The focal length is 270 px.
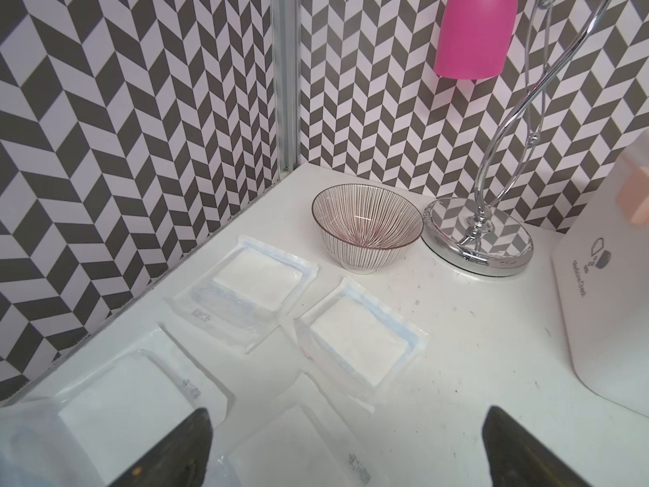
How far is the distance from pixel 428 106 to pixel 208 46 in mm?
307

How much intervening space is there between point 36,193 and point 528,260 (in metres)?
0.496

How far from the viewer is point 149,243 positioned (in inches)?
12.68

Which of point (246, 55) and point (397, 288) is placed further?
point (246, 55)

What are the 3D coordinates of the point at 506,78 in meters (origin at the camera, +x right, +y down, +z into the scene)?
(0.243, -0.205, 0.370)

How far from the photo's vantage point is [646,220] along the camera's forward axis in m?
0.224

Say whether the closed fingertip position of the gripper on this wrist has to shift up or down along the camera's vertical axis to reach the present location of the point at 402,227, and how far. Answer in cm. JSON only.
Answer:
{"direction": "up", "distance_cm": 7.3}

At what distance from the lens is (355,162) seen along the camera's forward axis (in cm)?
50.3

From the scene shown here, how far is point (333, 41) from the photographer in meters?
0.420

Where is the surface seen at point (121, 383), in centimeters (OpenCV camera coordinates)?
(-14.9, 9.7, 19.7)

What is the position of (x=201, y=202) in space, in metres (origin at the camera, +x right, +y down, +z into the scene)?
(-0.170, -0.051, 0.384)

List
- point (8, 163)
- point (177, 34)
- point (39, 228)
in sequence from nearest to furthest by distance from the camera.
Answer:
point (8, 163), point (39, 228), point (177, 34)

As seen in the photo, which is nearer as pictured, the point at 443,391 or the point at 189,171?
the point at 443,391

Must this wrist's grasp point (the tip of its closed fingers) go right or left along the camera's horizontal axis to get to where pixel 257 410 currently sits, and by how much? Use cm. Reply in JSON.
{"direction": "left", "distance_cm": 5.0}

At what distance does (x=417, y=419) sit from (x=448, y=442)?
2.4 cm

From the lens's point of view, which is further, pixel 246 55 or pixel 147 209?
pixel 246 55

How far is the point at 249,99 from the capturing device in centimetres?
43.1

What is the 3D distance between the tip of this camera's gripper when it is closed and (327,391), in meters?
0.124

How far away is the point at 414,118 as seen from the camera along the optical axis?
434 mm

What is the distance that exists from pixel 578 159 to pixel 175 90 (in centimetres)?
52.6

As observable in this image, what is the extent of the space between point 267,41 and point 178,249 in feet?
1.055

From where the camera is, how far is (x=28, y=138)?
0.672 ft

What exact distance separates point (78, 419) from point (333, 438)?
0.171 metres

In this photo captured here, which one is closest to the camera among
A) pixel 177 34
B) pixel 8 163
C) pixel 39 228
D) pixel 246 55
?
pixel 8 163

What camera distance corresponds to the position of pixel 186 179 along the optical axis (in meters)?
0.351

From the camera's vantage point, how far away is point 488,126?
403 mm

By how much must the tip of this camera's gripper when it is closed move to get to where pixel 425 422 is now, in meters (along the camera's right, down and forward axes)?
(0.072, 0.069, 0.102)
